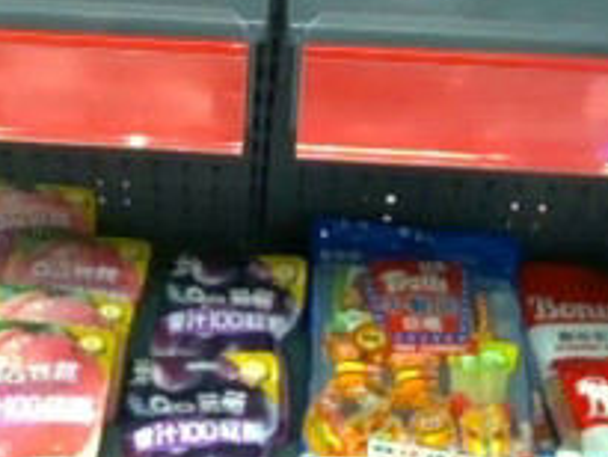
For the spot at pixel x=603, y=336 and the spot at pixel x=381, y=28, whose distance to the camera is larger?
The spot at pixel x=603, y=336 is further away.
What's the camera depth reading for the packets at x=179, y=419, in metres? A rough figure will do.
Approximately 0.67 metres.
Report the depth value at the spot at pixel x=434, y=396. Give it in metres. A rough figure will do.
Depth: 0.68 metres.
